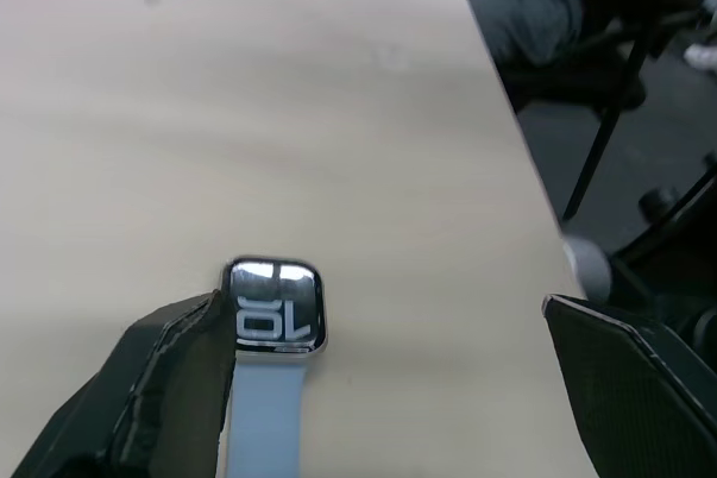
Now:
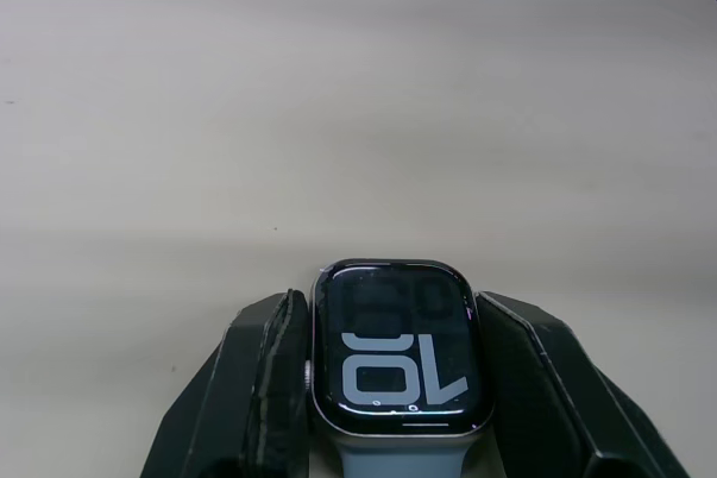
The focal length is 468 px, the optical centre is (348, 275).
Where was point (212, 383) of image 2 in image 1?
on the gripper
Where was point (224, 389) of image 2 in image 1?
on the gripper
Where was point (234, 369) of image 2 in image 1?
on the gripper
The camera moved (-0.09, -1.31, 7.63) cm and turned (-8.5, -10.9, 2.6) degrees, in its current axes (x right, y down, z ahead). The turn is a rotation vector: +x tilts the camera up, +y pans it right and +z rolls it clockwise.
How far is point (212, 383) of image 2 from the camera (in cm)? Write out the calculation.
In image 1: it moves with the camera, so can't triangulate
Depth ≈ 6.3 cm
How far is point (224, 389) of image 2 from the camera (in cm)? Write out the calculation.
In image 1: it moves with the camera, so can't triangulate
Depth ≈ 6.2 cm
